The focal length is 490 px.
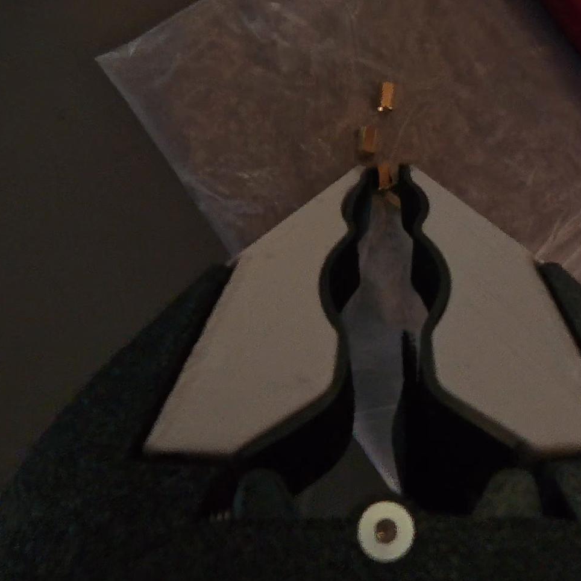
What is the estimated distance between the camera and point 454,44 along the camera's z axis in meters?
0.14

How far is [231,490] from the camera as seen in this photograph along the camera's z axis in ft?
0.22

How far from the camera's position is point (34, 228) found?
15.5cm

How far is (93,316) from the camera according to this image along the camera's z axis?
0.15m

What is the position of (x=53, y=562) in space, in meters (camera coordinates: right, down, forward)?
(-0.024, 0.028, 0.064)

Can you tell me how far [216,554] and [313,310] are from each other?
0.04 metres

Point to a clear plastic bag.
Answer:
[439,69]

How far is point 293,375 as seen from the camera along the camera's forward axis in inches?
3.05

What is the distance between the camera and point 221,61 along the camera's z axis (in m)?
0.15

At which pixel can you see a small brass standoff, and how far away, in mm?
(384, 176), 145 mm

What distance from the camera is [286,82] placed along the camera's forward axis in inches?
5.82

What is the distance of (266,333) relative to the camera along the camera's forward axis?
85 millimetres

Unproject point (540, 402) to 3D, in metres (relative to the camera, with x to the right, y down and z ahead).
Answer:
(0.036, 0.016, 0.066)
